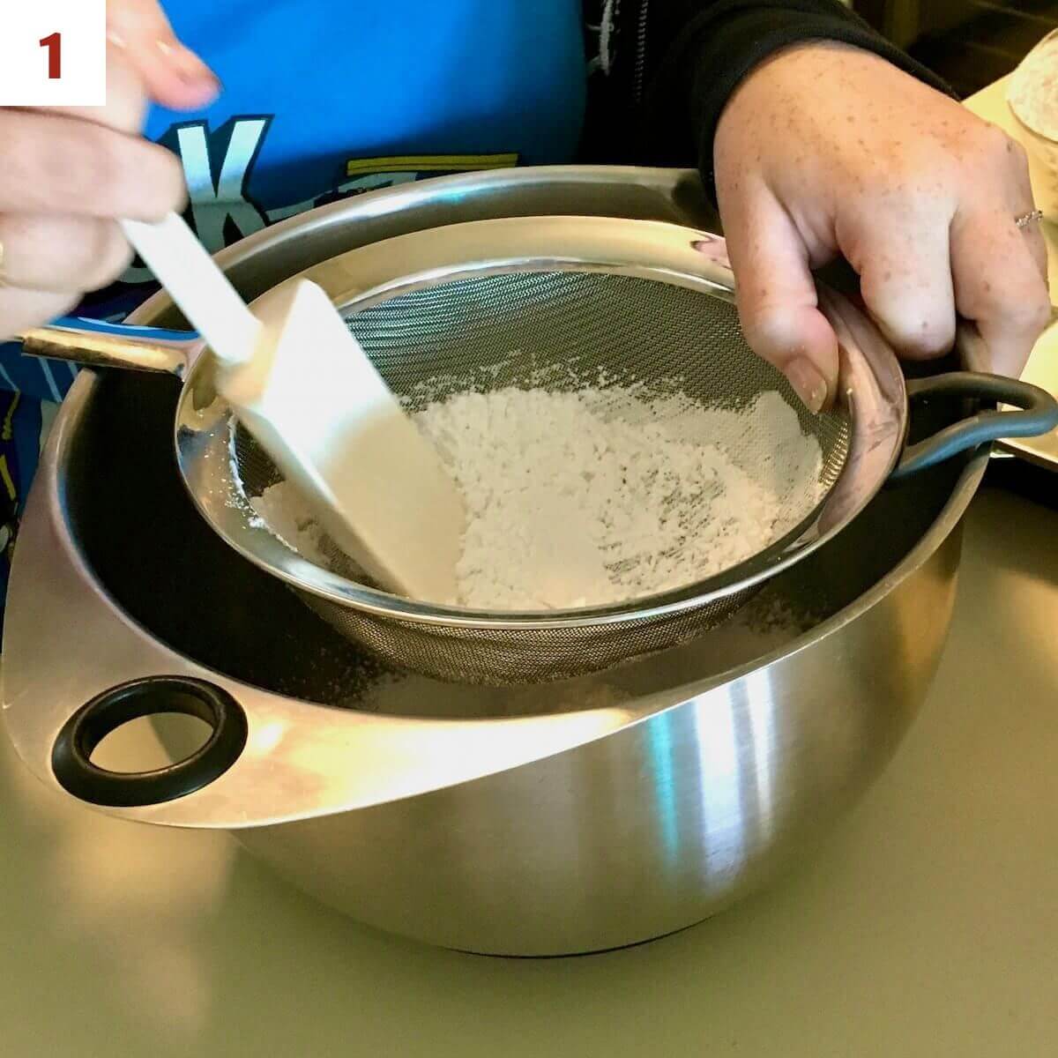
Can you tell how far the black rubber grip on bowl @ column 134, row 708 is from the camera (inches)? Answer: 15.0 inches
What depth does the camera see the white silicone spatula @ column 319, row 417 at (inches)? Answer: 18.1 inches
Point column 106, row 240 or the sieve metal rim @ column 546, row 253, which one's closer? Answer: point column 106, row 240
how far away is the fine mesh sieve @ column 567, row 343 from the camera in this shot
Use inches. Answer: 21.7 inches
Nearer to camera: point column 286, row 440, or point column 10, row 411? Answer: point column 286, row 440
So how far away from us is point column 985, row 762 in this picture (inches)? Answer: 18.4 inches
